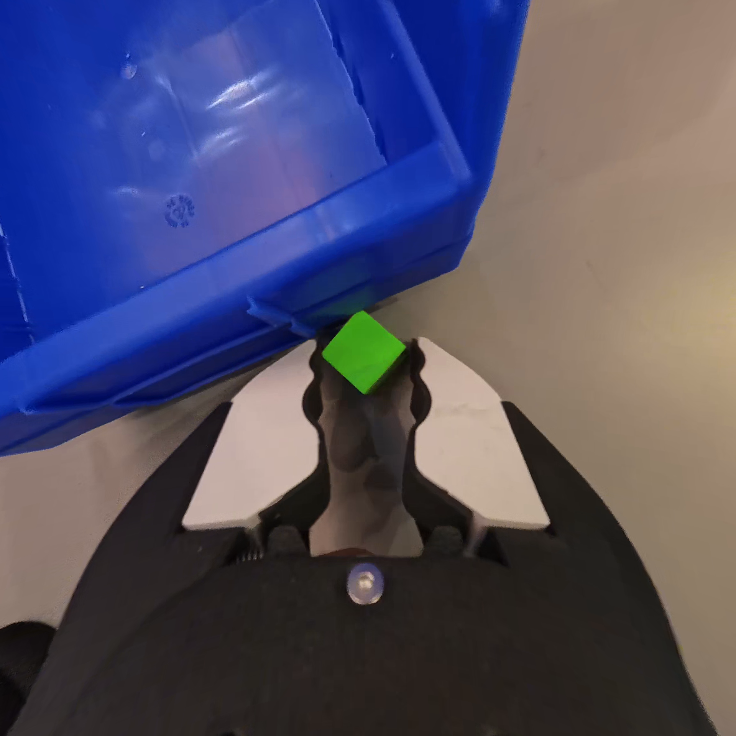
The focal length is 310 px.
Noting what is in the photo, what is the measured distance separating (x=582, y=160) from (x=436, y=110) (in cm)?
11.1

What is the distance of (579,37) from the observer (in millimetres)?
140

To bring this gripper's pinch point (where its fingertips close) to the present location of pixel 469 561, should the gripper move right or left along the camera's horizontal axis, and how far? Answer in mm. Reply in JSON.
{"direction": "right", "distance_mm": 17}

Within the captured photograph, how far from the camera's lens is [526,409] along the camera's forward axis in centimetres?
13.7

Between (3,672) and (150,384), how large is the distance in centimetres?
18.6

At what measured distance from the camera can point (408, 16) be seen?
0.224ft

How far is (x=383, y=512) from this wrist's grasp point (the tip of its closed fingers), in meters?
0.079

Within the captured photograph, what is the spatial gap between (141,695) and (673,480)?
17.6cm

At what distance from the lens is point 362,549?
146mm

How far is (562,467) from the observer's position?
0.237ft

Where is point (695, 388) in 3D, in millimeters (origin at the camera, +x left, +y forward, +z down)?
(-134, 126, 8)

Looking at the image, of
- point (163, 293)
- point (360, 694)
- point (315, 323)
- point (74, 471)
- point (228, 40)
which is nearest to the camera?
point (360, 694)

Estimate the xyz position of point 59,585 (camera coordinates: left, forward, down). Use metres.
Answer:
(0.172, 0.173, 0.122)

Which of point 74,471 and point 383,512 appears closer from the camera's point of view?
point 383,512

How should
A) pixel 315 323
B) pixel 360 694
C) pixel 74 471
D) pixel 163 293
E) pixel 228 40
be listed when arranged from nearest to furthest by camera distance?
1. pixel 360 694
2. pixel 163 293
3. pixel 315 323
4. pixel 228 40
5. pixel 74 471

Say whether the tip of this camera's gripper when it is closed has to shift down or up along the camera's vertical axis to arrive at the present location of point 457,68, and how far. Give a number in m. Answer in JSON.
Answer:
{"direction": "up", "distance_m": 0.045}

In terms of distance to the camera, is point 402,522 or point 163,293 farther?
point 402,522

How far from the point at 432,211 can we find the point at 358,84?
3.49 inches

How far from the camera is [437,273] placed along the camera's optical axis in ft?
0.373

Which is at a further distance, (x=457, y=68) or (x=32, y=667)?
(x=32, y=667)

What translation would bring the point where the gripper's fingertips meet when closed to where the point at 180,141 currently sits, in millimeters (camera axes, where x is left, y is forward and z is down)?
(87, 0, -95)

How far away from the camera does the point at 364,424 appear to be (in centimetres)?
14.9

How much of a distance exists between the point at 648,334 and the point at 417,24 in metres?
0.138

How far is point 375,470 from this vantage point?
0.147m

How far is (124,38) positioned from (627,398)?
28.4 cm

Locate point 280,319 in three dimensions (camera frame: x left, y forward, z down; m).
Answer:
(0.027, 0.096, -0.015)

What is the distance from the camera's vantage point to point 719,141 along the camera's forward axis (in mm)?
129
